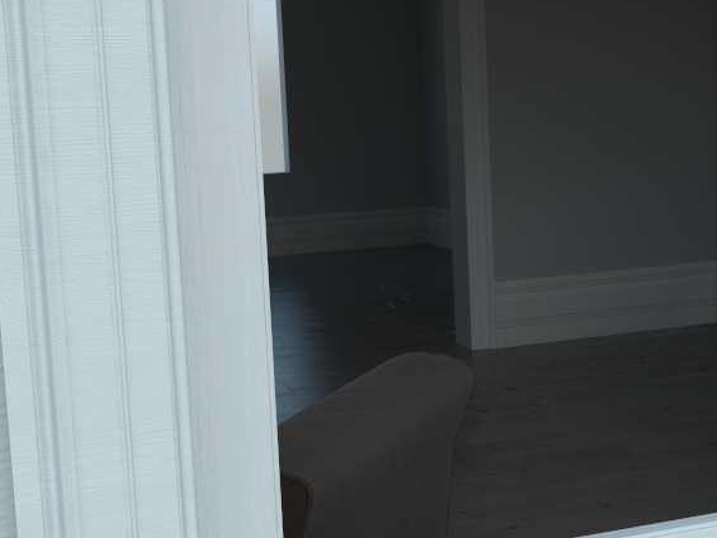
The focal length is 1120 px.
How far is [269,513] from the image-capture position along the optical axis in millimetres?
1040

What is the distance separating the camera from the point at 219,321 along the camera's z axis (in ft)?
3.29

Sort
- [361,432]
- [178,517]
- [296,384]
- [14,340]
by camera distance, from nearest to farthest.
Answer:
[14,340], [178,517], [361,432], [296,384]

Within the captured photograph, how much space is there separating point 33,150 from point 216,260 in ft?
0.82

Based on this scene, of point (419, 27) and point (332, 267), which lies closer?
point (332, 267)

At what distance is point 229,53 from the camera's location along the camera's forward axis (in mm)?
977

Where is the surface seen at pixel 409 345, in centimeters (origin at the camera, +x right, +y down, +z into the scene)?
(28, 42, 625)

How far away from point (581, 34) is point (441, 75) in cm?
427

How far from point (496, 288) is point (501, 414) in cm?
138

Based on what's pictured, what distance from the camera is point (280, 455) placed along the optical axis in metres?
1.73

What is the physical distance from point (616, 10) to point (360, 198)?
4.85m

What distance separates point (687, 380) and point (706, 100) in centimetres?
191

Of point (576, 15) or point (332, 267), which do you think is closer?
point (576, 15)

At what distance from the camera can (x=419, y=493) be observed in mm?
2206

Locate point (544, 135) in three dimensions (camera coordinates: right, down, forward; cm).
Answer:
(101, -72, 605)

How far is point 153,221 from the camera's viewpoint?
828 millimetres

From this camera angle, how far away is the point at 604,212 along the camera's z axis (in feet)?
20.4

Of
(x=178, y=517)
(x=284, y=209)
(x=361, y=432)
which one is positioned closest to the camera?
(x=178, y=517)

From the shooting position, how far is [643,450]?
421cm

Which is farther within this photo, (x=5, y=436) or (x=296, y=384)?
(x=296, y=384)

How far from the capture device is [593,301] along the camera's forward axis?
20.4 ft

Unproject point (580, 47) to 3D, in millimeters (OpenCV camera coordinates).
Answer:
(1206, -1206, 6045)

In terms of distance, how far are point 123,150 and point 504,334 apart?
5.35 m
